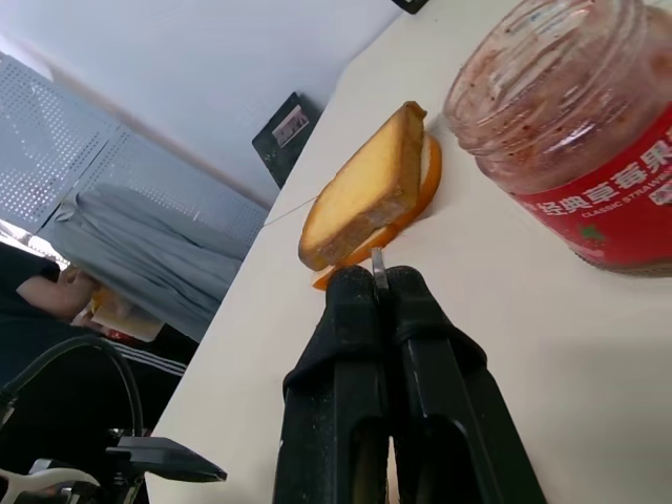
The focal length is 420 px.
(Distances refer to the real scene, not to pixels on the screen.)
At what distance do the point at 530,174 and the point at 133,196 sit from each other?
1.421m

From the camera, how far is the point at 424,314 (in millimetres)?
72

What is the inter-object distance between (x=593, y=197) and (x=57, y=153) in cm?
153.1

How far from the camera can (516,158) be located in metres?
0.116

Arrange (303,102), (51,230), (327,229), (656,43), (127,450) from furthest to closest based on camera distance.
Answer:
(51,230) → (303,102) → (327,229) → (127,450) → (656,43)

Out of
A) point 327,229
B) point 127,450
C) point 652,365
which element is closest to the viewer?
point 652,365

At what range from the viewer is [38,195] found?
125.1 cm

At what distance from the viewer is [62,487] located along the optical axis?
20.7cm

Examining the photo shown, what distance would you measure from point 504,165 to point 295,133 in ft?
3.126

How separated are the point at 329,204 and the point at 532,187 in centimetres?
23.1

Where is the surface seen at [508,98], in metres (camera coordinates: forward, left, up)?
(0.112, -0.048, 0.042)

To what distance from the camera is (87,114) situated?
1.348 m

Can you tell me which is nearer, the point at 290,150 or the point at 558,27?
the point at 558,27

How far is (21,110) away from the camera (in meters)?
1.270

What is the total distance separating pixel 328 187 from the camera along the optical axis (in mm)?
372

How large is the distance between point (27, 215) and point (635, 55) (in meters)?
1.499

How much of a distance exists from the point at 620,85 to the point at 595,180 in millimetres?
23

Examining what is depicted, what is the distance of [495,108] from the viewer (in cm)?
11.3

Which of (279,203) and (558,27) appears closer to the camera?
(558,27)

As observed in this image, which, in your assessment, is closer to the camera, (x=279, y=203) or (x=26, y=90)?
(x=279, y=203)

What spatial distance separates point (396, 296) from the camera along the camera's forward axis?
0.263 feet

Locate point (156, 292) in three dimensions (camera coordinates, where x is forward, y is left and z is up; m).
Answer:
(1.303, 0.546, -0.124)

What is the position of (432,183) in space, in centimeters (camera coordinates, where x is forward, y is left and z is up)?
(27.1, -6.6, 4.6)
